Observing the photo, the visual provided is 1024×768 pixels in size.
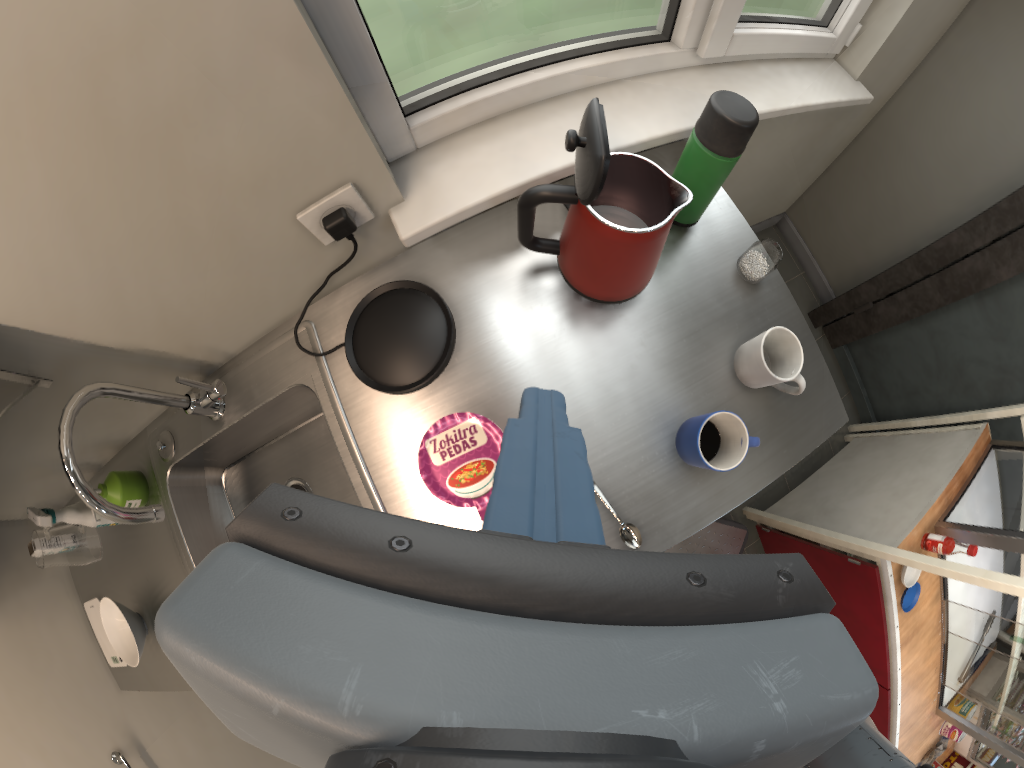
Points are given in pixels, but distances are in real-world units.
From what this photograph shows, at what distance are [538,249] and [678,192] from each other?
8.71 inches

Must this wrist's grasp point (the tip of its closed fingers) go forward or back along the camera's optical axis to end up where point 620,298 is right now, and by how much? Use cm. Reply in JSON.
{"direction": "forward", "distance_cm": 36.2}

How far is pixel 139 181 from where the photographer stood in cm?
23.3

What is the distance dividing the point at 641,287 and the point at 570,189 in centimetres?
20.2

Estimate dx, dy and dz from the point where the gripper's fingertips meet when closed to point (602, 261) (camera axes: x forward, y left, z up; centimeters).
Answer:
(27.1, -10.0, 16.9)

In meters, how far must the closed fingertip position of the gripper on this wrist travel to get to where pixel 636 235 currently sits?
0.30

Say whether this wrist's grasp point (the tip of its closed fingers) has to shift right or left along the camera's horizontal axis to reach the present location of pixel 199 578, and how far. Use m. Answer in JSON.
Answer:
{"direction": "left", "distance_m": 0.067}

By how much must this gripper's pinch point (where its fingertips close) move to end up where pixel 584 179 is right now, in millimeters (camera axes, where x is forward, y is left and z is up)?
(144, -56, 215)

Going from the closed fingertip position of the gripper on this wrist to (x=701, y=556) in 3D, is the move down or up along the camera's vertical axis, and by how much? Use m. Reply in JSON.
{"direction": "down", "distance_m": 0.024}

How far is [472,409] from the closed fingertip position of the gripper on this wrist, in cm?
38.6

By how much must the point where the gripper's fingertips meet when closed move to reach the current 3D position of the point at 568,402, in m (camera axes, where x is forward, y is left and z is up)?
(0.370, -0.068, -0.013)

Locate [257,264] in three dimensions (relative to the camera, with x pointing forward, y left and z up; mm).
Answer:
(463, 359, 169)

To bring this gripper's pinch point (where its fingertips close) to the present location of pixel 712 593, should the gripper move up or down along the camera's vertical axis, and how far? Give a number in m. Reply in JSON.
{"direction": "down", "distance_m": 0.027}

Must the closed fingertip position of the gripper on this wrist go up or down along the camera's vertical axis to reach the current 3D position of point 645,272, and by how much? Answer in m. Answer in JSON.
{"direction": "up", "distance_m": 0.166}

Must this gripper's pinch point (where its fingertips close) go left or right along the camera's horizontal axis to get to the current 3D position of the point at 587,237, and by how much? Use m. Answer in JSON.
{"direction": "right", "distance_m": 0.077}

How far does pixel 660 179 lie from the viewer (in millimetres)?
431

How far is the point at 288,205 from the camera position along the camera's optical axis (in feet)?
1.32

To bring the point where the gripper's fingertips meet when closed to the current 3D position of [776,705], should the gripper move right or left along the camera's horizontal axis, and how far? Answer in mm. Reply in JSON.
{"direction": "right", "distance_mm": 25}

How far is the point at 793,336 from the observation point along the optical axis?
47.4cm

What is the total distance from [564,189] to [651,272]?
0.19 meters
